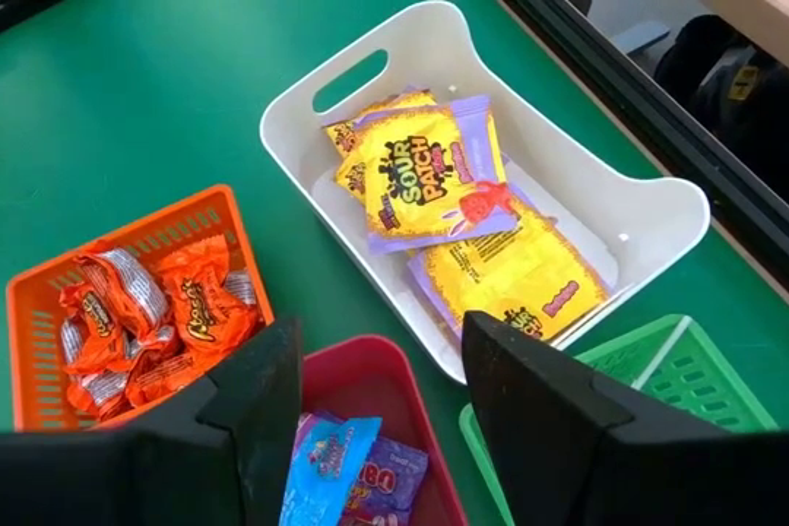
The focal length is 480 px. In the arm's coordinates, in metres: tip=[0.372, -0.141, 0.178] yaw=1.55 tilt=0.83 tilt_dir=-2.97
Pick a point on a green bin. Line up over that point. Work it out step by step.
Green bin: pixel (666, 383)
Spot straight below the gripper: (415, 417)
Gap right in the image ≈ 0.122 m
Gap up in the image ≈ 0.017 m
Image right, in the arm's axes = (cos(yaw), sin(yaw)) = (cos(1.55), sin(1.55)) = (0.021, 1.000)
Image up, in the arm's axes = (-sin(yaw), cos(yaw)) = (-1.000, 0.021)
Move = gap right × image right + gap up × image up = 0.122 × (0.021, 1.000) + 0.017 × (-1.000, 0.021) = (-0.014, 0.122) m
Target = tip + move = (0.372, -0.141) + (-0.014, 0.122) = (0.358, -0.019) m
Length of the move = √((-0.014)² + 0.122²) = 0.123 m
Lined up before the move (within 0.02 m)? 0.123 ≥ 0.02, so no
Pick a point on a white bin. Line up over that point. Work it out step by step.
White bin: pixel (629, 205)
Spot straight below the gripper: (415, 417)
Gap right in the image ≈ 0.113 m
Gap up in the image ≈ 0.097 m
Image right, in the arm's axes = (cos(yaw), sin(yaw)) = (cos(1.55), sin(1.55)) = (0.021, 1.000)
Image up, in the arm's axes = (-sin(yaw), cos(yaw)) = (-1.000, 0.021)
Move = gap right × image right + gap up × image up = 0.113 × (0.021, 1.000) + 0.097 × (-1.000, 0.021) = (-0.095, 0.115) m
Target = tip + move = (0.372, -0.141) + (-0.095, 0.115) = (0.277, -0.026) m
Length of the move = √((-0.095)² + 0.115²) = 0.149 m
Lined up before the move (within 0.02 m)? 0.149 ≥ 0.02, so no
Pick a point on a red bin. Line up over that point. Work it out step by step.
Red bin: pixel (358, 383)
Spot straight below the gripper: (415, 417)
Gap right in the image ≈ -0.034 m
Gap up in the image ≈ 0.026 m
Image right, in the arm's axes = (cos(yaw), sin(yaw)) = (cos(1.55), sin(1.55)) = (0.021, 1.000)
Image up, in the arm's axes = (-sin(yaw), cos(yaw)) = (-1.000, 0.021)
Move = gap right × image right + gap up × image up = -0.034 × (0.021, 1.000) + 0.026 × (-1.000, 0.021) = (-0.027, -0.033) m
Target = tip + move = (0.372, -0.141) + (-0.027, -0.033) = (0.345, -0.174) m
Length of the move = √((-0.027)² + (-0.033)²) = 0.043 m
Lined up before the move (within 0.02 m)? 0.043 ≥ 0.02, so no
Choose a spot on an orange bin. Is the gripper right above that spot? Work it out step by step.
Orange bin: pixel (46, 285)
Spot straight below the gripper: (415, 417)
Gap right in the image ≈ -0.224 m
Gap up in the image ≈ 0.086 m
Image right, in the arm's axes = (cos(yaw), sin(yaw)) = (cos(1.55), sin(1.55)) = (0.021, 1.000)
Image up, in the arm's axes = (-sin(yaw), cos(yaw)) = (-1.000, 0.021)
Move = gap right × image right + gap up × image up = -0.224 × (0.021, 1.000) + 0.086 × (-1.000, 0.021) = (-0.091, -0.222) m
Target = tip + move = (0.372, -0.141) + (-0.091, -0.222) = (0.281, -0.363) m
Length of the move = √((-0.091)² + (-0.222)²) = 0.240 m
Lined up (within 0.02 m)? 0.240 ≥ 0.02, so no
